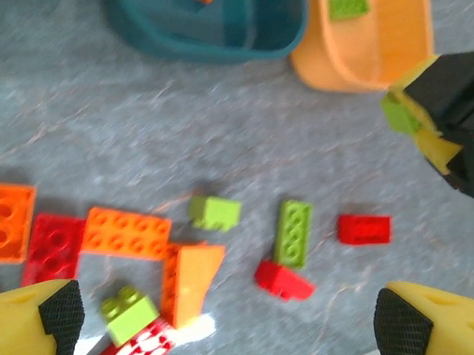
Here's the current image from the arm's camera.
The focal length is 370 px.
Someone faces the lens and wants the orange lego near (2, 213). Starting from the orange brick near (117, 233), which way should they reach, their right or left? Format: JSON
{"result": "right"}
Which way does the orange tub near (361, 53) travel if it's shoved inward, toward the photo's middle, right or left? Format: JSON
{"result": "left"}
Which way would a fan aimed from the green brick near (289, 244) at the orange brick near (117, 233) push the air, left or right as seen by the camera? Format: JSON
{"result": "left"}
